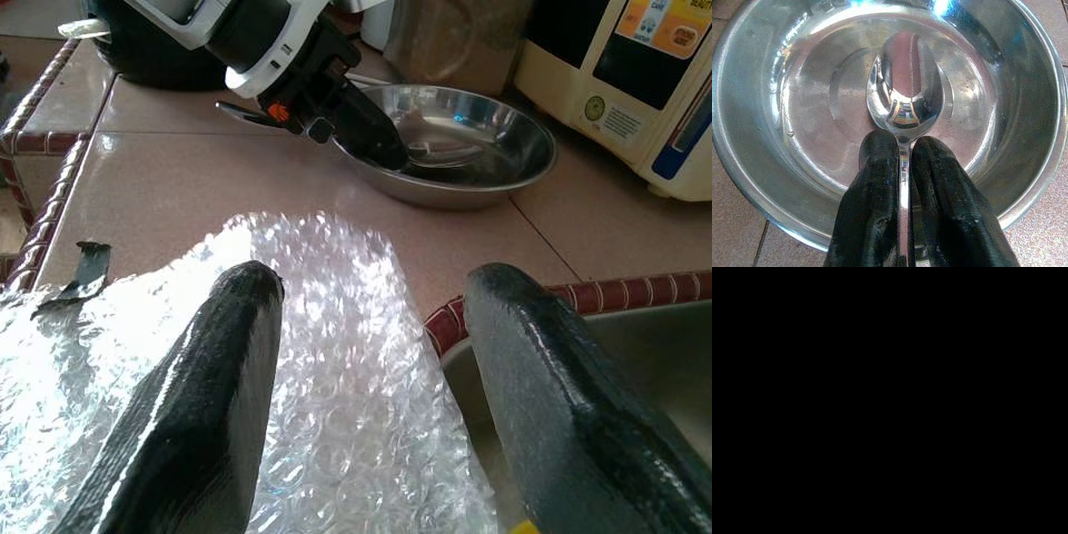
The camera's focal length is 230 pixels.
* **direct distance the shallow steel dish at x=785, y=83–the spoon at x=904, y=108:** 0.075 metres
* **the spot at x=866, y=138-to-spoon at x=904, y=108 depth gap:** 0.027 metres
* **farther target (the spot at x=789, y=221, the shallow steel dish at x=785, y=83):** the shallow steel dish at x=785, y=83
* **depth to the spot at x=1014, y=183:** 0.112 metres
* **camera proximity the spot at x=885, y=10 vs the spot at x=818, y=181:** the spot at x=818, y=181
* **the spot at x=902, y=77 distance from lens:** 0.128 metres
